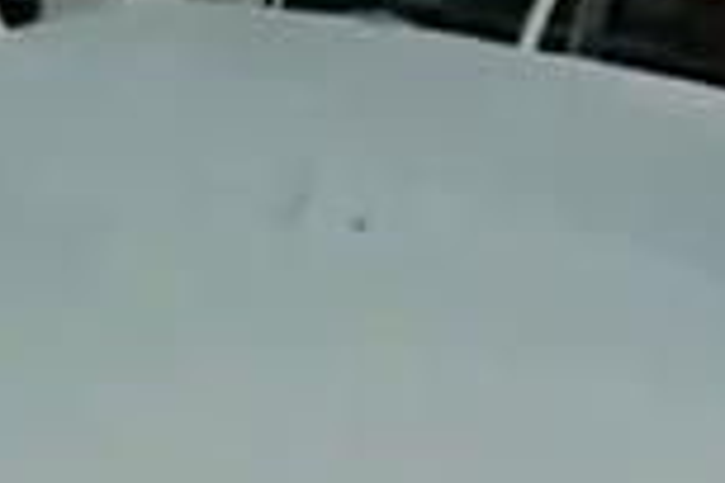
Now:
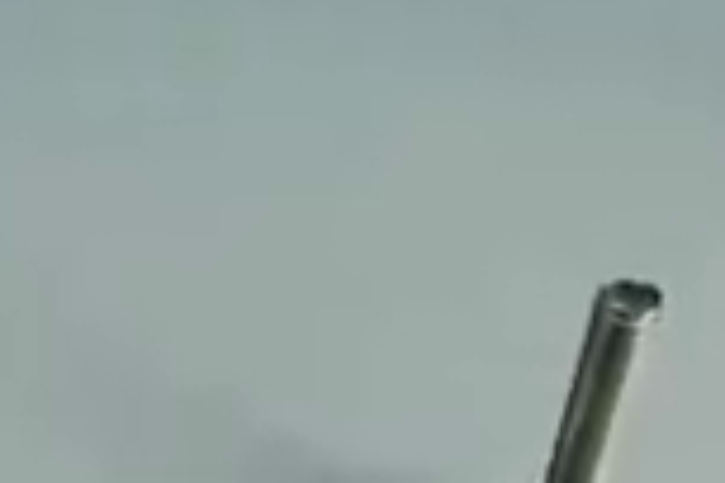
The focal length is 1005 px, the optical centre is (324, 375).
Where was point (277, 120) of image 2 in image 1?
[128, 482]
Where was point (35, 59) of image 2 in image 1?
out of view
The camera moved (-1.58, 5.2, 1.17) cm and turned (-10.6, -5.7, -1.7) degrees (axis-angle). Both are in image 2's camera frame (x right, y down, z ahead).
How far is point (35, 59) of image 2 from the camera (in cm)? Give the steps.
Match in image 1: out of view, so can't triangulate
Depth by eye ≈ 33.2 cm
